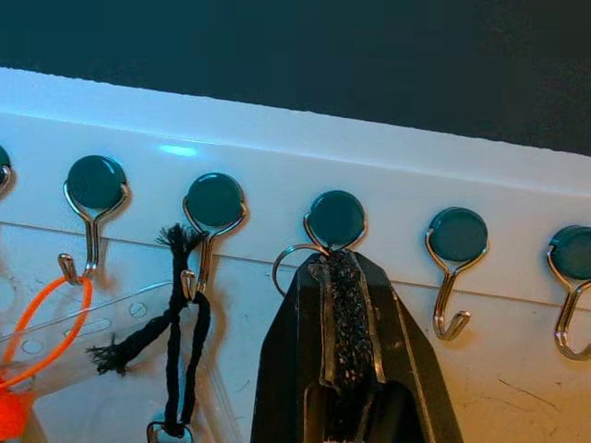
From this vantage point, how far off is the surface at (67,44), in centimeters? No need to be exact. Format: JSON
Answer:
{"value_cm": 13}
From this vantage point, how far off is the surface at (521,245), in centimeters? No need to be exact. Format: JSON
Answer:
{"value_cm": 13}
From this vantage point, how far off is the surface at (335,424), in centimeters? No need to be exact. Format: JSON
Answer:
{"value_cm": 7}
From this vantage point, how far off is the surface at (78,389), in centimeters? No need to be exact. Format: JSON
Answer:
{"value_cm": 13}
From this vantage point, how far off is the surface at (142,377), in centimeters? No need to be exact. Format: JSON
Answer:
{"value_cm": 13}
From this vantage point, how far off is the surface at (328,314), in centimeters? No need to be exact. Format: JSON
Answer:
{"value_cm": 8}
